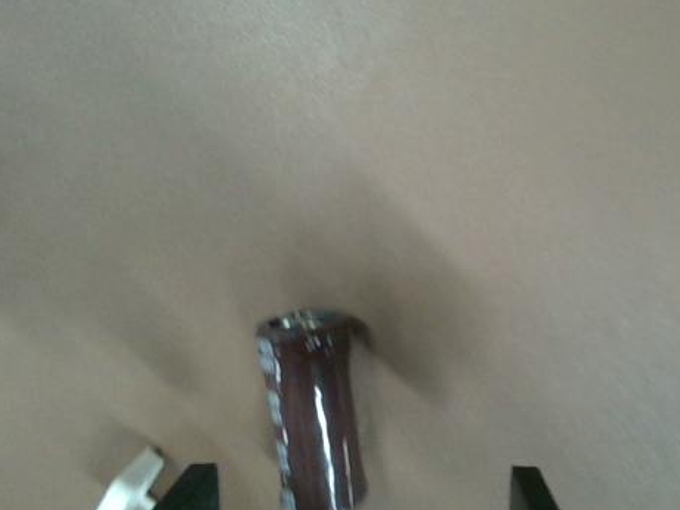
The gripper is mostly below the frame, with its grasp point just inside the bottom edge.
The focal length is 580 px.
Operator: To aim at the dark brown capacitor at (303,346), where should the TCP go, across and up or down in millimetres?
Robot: Shift 18 mm to the left and 44 mm up.
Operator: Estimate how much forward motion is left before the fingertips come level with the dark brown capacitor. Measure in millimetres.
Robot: I'd say 9 mm.
